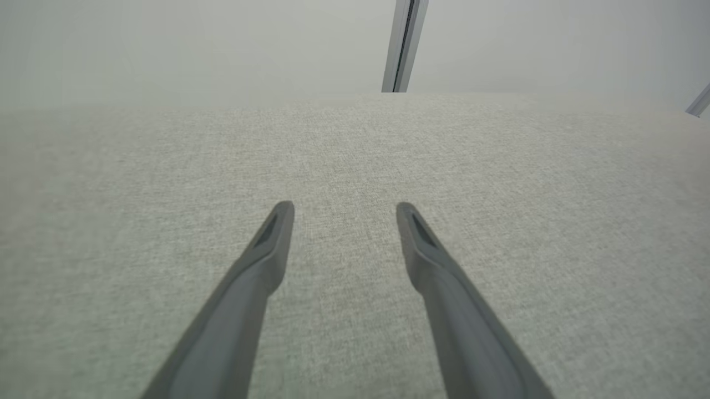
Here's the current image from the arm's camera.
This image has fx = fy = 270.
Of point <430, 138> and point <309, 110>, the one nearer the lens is point <430, 138>.
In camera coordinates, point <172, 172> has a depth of 171 mm.
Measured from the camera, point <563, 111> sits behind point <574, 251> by 154 mm.
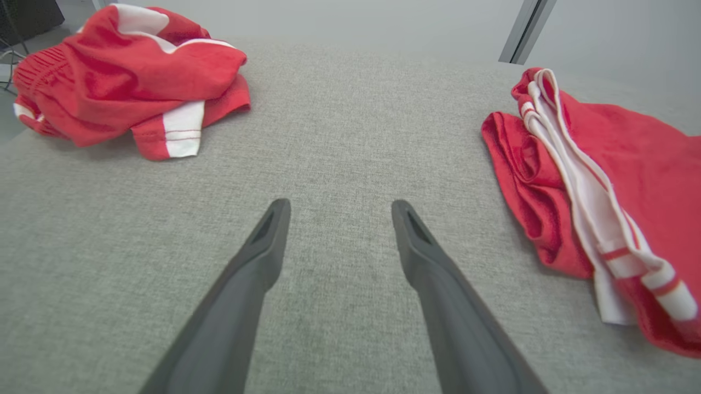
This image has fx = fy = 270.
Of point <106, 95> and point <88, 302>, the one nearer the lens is point <88, 302>.
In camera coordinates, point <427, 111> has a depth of 234 mm.
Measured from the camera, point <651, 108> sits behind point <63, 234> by 145 mm.
